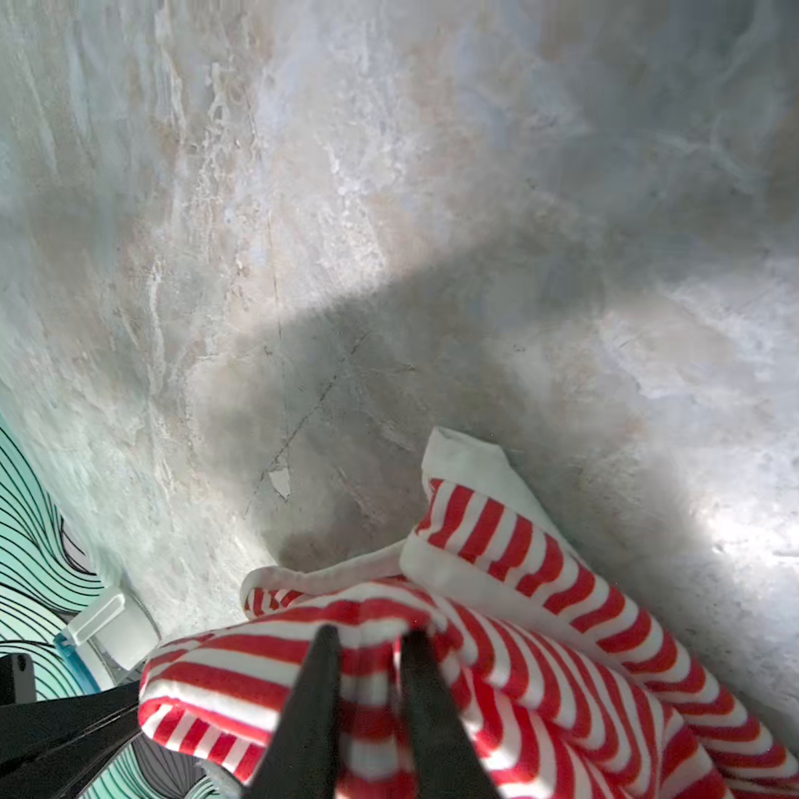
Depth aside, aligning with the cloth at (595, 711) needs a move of 5.3 cm right and 1.9 cm down.
